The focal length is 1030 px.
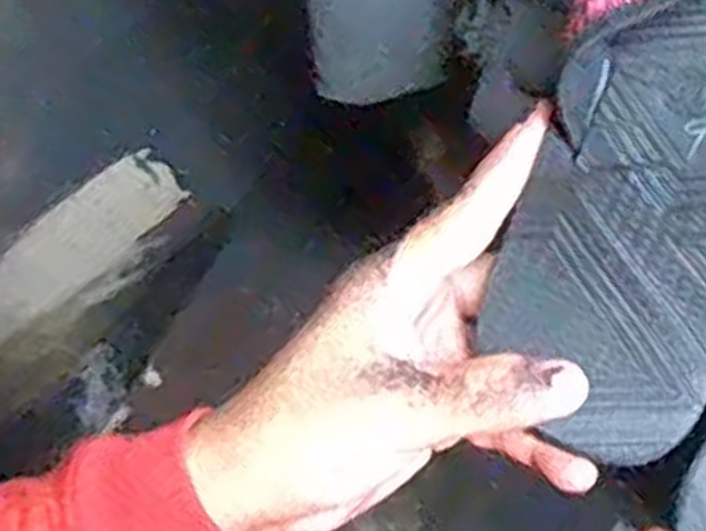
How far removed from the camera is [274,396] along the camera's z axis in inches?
13.57

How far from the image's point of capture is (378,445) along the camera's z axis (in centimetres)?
33.7

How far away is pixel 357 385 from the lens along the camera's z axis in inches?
13.28

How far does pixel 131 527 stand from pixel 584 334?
16.5 cm

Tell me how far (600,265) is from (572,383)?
0.042m

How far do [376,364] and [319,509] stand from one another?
0.057m

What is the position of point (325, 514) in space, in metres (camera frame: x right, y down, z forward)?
(-0.007, 0.082, 0.367)

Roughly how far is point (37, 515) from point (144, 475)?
1.43 inches

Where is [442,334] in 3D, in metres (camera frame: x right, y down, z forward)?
(0.032, 0.024, 0.373)

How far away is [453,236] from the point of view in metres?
0.351

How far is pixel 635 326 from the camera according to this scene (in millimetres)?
340

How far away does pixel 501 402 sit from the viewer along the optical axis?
1.079 feet

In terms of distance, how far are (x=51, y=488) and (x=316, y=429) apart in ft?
0.338

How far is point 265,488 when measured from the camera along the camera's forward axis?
0.350 m

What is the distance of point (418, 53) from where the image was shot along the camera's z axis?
524 millimetres

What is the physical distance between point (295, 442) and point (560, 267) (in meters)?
0.103

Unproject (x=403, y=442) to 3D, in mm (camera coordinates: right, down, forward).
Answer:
(17, 55, 335)

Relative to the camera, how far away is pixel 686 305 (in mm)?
331
